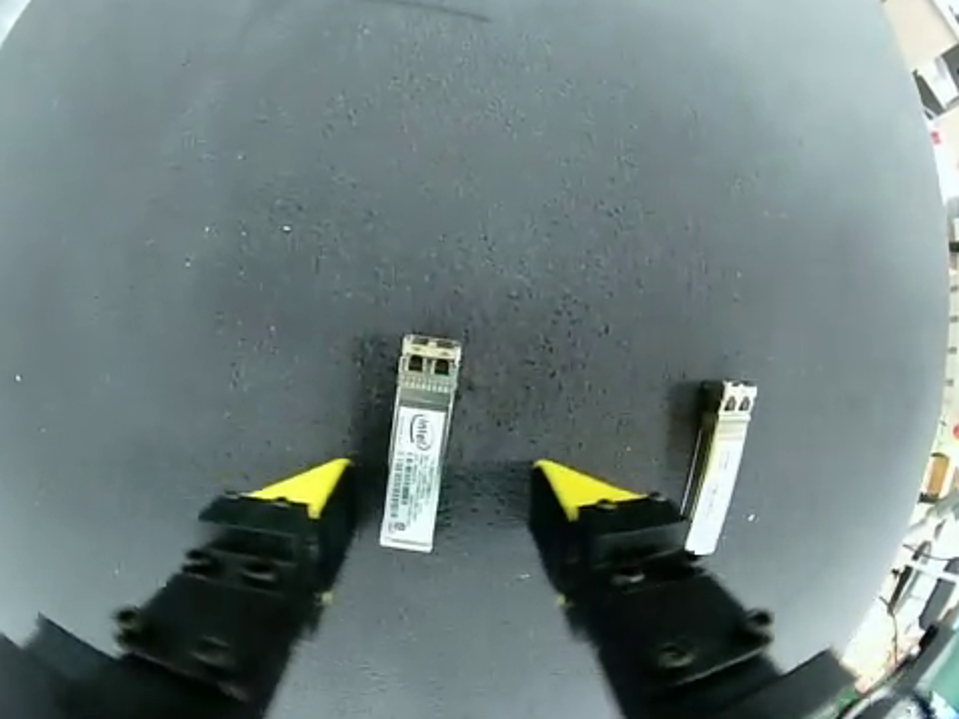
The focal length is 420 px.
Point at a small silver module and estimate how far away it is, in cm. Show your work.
Location: (413, 467)
Edge pixels: (390, 439), (446, 447)
Size in pixels = sqrt((446 - 390)**2 + (447 - 439)**2) = 57 px
True size ~ 1.3 cm
Distance from the camera = focal length * true size / size in pixels = 420 * 1.3 / 57 = 9.6 cm
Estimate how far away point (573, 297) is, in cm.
11.2
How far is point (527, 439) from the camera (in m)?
0.108
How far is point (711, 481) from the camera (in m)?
0.098
